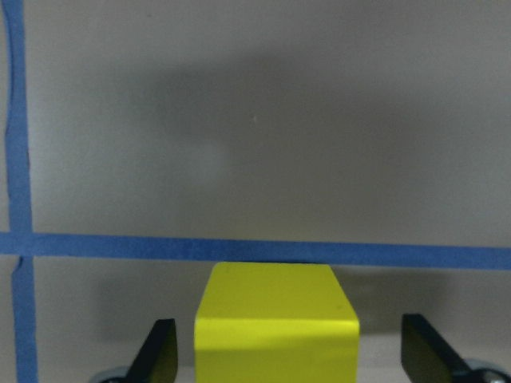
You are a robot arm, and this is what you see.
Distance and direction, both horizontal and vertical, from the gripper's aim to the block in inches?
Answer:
0.3 inches left / 0.9 inches up
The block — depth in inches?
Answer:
4.4 inches
